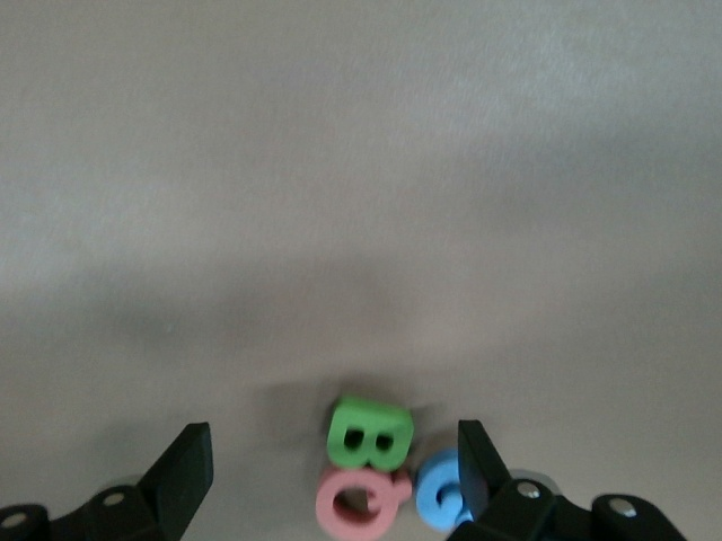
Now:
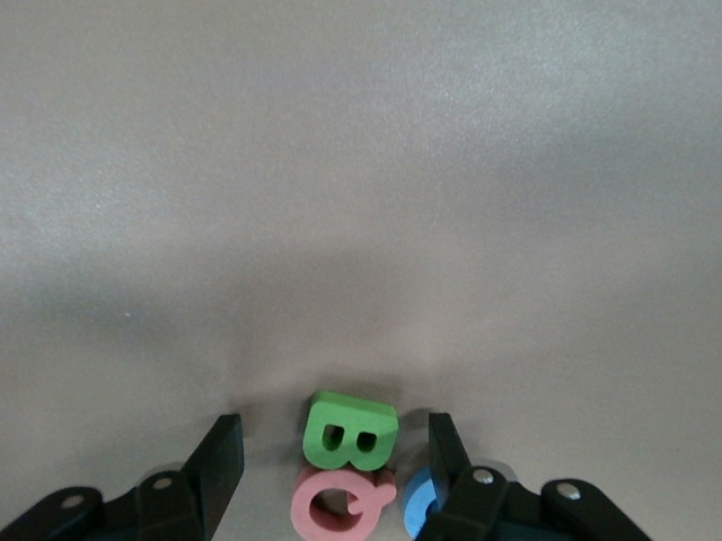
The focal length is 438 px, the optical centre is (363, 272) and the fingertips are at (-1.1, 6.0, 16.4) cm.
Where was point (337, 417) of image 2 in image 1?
[358, 421]
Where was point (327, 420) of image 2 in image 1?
[348, 424]
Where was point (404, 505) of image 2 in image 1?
[415, 493]
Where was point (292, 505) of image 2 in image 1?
[317, 502]
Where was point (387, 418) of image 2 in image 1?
[403, 421]
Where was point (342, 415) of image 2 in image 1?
[362, 419]
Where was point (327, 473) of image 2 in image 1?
[348, 473]
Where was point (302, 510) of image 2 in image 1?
[326, 506]
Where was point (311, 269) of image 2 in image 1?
[322, 275]
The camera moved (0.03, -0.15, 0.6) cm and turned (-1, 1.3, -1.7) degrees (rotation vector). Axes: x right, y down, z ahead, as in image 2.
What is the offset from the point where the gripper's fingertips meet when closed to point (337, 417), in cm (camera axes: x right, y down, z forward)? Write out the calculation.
In image 1: (358, 421)
Lens distortion: small
Without the rotation = (358, 421) rotated by (1, -1.3, 1.7) degrees = (344, 412)
Shift in x = 344 - 337 = 7 px, too small to triangulate
Depth by eye ~ 14.8 cm
Right of the camera = (x - centre x) * depth / focal length = (337 - 363) * 14.8 / 438 = -0.9 cm
Down from the camera = (y - centre y) * depth / focal length = (417 - 272) * 14.8 / 438 = 4.9 cm
Offset = (right, down, depth) - fingertips = (-0.9, 4.9, 14.8) - (-1.1, 6.0, 16.4) = (0.2, -1.1, -1.6) cm
Would the fingertips close on that exact spot? maybe
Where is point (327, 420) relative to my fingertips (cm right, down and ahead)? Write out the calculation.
In image 1: (348, 424)
Lens distortion: small
Without the rotation = (348, 424) rotated by (1, -1.3, 1.7) degrees = (334, 415)
Shift in x = 334 - 327 = 7 px, too small to triangulate
Depth by eye ~ 14.8 cm
Right of the camera = (x - centre x) * depth / focal length = (327 - 363) * 14.8 / 438 = -1.2 cm
Down from the camera = (y - centre y) * depth / focal length = (420 - 272) * 14.8 / 438 = 5.0 cm
Offset = (right, down, depth) - fingertips = (-1.2, 5.0, 14.8) - (-1.1, 6.0, 16.4) = (-0.1, -1.0, -1.6) cm
Would the fingertips close on that exact spot? maybe
